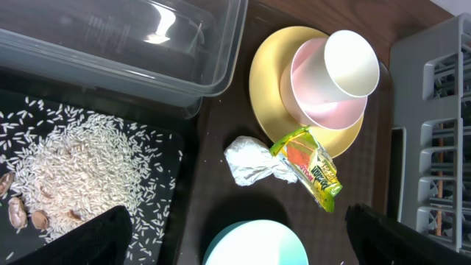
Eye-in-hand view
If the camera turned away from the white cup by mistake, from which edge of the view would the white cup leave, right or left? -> right
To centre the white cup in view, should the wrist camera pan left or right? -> right
